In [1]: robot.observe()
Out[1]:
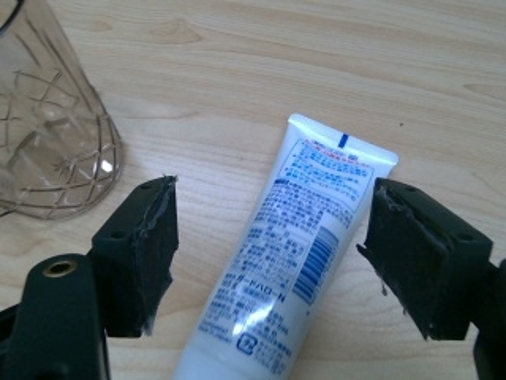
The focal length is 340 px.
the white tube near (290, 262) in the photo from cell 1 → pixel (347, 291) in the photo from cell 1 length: 45 mm
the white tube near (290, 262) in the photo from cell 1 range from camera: 134 mm
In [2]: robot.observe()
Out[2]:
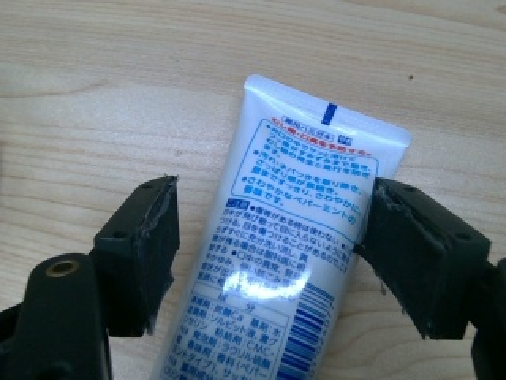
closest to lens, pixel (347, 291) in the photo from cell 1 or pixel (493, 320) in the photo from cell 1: Pixel (493, 320) in the photo from cell 1
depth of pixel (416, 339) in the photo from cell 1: 153 mm
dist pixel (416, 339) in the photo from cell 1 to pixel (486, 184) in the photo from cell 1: 92 mm
